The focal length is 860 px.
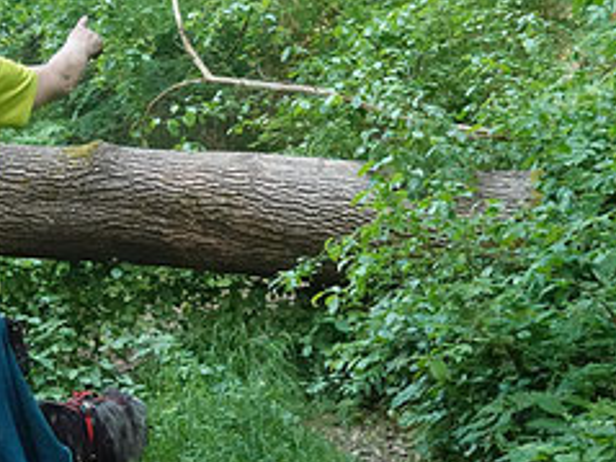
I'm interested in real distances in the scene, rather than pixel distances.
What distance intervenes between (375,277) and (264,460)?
1.04m

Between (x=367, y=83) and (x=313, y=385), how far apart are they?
1.82 meters

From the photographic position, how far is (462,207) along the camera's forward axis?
190 inches

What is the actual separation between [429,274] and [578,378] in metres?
0.84

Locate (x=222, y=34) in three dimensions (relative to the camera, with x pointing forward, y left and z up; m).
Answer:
(8.14, 0.83, 1.90)

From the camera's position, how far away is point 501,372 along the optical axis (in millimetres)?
3779

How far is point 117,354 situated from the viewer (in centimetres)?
601

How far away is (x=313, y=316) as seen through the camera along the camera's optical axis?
579cm

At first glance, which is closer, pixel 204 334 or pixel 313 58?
pixel 204 334

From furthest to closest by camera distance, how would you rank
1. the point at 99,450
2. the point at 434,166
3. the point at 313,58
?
the point at 313,58
the point at 434,166
the point at 99,450

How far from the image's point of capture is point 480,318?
143 inches

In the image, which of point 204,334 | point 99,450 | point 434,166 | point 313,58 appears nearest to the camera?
point 99,450

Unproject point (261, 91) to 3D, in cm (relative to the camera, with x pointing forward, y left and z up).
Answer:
(767, 43, 126)

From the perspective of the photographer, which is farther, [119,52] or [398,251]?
[119,52]

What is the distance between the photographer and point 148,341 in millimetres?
5507

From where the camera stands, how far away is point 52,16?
7.34 m

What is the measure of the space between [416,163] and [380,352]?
40.4 inches

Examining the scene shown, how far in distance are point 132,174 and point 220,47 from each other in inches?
114

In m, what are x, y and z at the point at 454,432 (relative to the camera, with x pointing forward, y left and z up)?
(4.00, -0.63, -0.88)

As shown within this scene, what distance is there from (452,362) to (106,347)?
277cm

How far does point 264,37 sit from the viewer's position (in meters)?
8.10

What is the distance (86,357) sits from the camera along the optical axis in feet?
18.9
